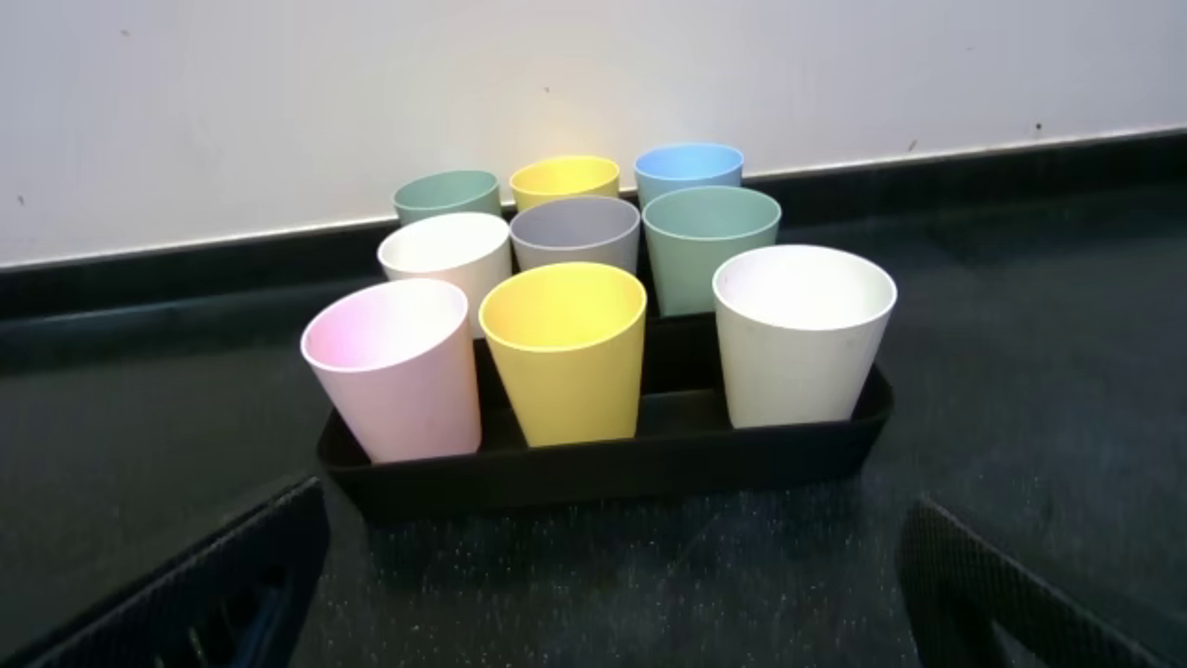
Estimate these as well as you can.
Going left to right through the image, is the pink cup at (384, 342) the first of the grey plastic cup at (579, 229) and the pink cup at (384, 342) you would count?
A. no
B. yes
B. yes
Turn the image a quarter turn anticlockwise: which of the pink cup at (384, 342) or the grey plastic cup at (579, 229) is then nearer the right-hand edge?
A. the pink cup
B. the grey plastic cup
A. the pink cup
